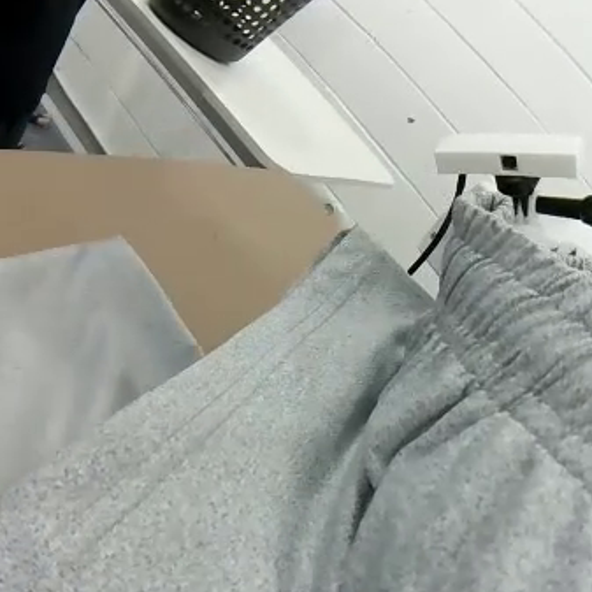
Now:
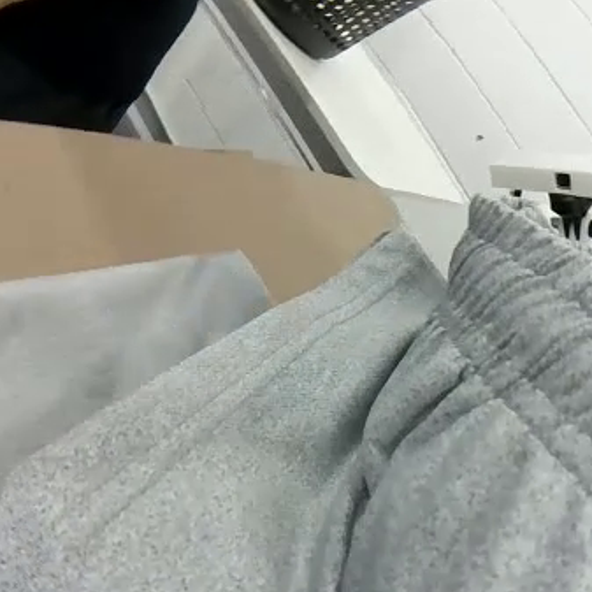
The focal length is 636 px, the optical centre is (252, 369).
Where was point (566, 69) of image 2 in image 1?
[486, 39]
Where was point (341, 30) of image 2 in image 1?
[242, 30]
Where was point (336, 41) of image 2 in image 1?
[239, 42]
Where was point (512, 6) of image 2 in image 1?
out of view
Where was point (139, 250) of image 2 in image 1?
[21, 245]
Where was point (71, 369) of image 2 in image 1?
out of view
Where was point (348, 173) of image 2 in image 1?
[260, 164]
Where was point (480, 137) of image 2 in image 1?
[411, 120]
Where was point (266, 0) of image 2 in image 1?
[167, 14]
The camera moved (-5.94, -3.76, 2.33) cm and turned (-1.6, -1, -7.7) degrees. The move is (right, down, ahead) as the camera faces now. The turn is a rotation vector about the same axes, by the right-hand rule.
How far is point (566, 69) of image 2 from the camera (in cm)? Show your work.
Match in image 1: (486, 39)
Lens distortion: too large to triangulate
Depth ≈ 137.5 cm
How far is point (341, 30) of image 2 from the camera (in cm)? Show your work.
Match in image 1: (242, 30)
Lens distortion: too large to triangulate
Depth ≈ 84.5 cm
